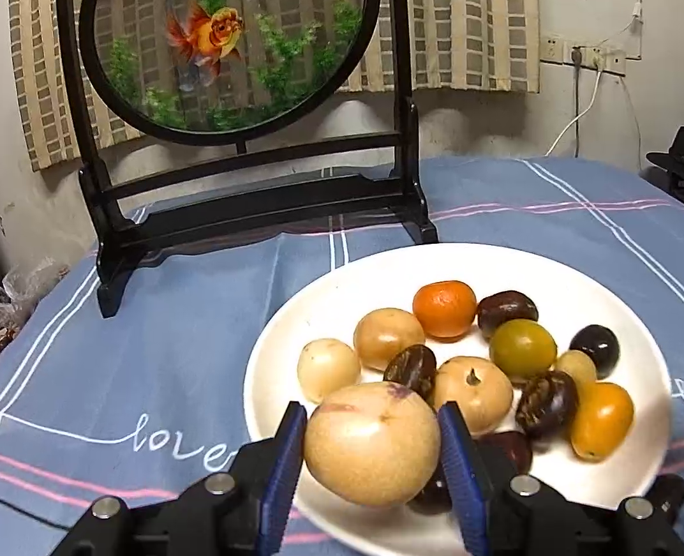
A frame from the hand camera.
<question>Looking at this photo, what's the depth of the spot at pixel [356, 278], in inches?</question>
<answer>12.1 inches</answer>
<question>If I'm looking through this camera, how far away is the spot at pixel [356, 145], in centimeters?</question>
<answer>39.1 centimeters</answer>
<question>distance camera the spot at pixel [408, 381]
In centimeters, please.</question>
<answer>19.1 centimeters</answer>
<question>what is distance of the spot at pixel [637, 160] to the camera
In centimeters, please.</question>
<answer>102.3 centimeters</answer>
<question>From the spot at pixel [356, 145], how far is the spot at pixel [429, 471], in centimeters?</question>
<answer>34.9 centimeters</answer>
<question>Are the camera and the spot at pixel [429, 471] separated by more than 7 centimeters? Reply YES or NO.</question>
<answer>YES</answer>
